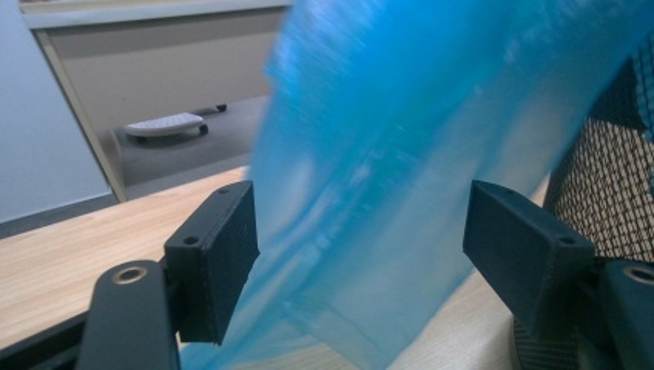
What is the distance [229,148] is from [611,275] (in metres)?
1.752

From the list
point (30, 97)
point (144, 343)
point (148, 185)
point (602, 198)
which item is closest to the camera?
point (144, 343)

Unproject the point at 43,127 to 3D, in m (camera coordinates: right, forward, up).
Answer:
(-0.928, 1.087, 0.191)

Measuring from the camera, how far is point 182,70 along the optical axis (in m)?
1.244

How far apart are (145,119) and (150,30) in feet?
1.065

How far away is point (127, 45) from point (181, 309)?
1328mm

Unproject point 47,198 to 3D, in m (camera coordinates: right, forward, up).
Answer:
(-0.997, 1.180, -0.045)

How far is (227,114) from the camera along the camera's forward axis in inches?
81.41

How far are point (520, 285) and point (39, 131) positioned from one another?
4.676 ft

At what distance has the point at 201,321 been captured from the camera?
7.2cm

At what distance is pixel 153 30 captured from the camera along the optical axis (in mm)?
1132

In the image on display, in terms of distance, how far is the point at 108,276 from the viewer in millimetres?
64

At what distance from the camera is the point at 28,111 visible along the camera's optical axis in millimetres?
1049

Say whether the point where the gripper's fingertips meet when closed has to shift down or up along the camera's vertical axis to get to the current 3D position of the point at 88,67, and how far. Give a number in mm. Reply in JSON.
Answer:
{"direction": "up", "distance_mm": 399}

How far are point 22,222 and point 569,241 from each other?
62.13 inches

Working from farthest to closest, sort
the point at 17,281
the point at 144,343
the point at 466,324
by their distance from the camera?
the point at 17,281
the point at 466,324
the point at 144,343

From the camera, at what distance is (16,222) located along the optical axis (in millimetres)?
1160

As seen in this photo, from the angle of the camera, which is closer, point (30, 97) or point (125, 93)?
point (30, 97)

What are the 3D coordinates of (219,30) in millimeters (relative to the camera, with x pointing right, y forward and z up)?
(-397, 1228, 572)

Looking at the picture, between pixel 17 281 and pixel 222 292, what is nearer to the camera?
pixel 222 292

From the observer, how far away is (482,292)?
25.4 cm

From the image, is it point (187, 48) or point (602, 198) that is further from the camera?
point (187, 48)

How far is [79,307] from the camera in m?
0.249

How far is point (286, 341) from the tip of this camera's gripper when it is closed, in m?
0.146

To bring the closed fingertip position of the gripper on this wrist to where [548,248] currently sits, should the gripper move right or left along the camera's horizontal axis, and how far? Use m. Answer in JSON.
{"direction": "right", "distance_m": 0.035}

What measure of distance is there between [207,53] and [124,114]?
1.251 ft

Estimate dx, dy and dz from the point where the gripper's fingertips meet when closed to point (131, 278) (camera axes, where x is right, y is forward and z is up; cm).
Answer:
(-4.8, -4.8, -1.1)
